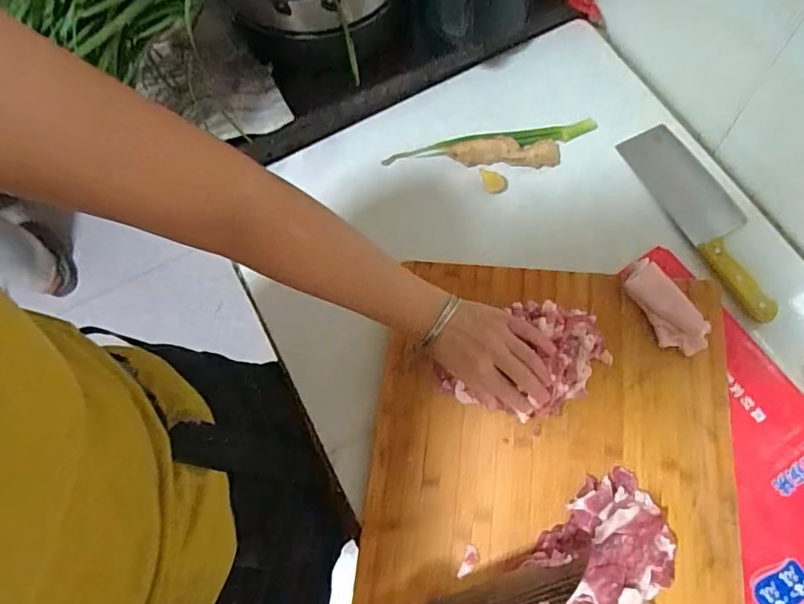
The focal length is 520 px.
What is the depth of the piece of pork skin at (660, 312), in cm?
56.8
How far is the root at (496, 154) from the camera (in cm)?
67.7
